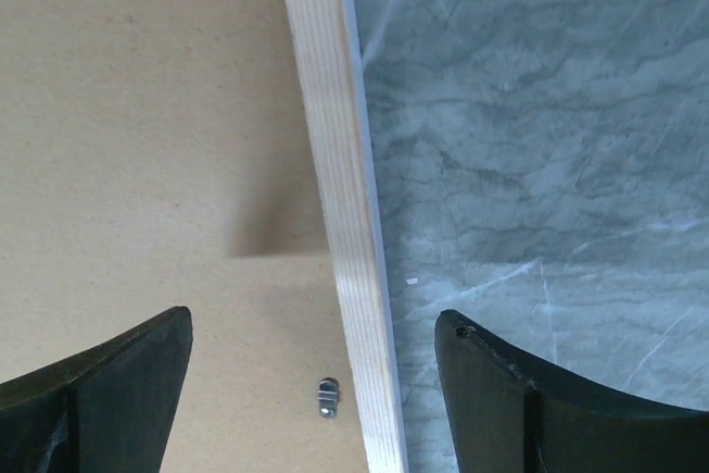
In the left-right direction, how far is the wood strip from the fingers? Report lengths in m. Return JSON. Positive means right.
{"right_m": 0.004}
